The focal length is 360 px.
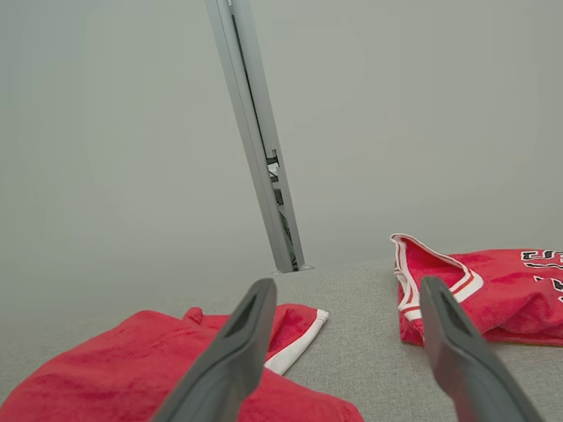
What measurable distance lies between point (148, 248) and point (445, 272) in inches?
24.22

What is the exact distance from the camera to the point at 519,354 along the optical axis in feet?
0.802

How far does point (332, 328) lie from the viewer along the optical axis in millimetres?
329

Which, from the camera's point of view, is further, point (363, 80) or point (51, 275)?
point (51, 275)

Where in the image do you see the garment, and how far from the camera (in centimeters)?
(134, 402), 24.0 centimeters

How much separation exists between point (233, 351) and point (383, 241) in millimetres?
674

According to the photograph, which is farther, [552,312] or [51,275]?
[51,275]

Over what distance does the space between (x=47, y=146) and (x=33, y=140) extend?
0.025m

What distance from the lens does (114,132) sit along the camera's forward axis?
708mm

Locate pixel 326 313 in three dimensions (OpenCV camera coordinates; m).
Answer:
(0.044, 0.101, 0.342)

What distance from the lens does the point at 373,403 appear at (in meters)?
0.237

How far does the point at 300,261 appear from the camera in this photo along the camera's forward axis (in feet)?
2.501

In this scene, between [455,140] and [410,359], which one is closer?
[410,359]

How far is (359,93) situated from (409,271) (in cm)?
38.6

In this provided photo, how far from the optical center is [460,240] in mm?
688

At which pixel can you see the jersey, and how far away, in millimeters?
(530, 307), 246 millimeters

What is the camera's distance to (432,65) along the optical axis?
0.595 metres

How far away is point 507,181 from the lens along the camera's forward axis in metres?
0.633

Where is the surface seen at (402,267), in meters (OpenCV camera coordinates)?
(0.128, 0.060, 0.362)
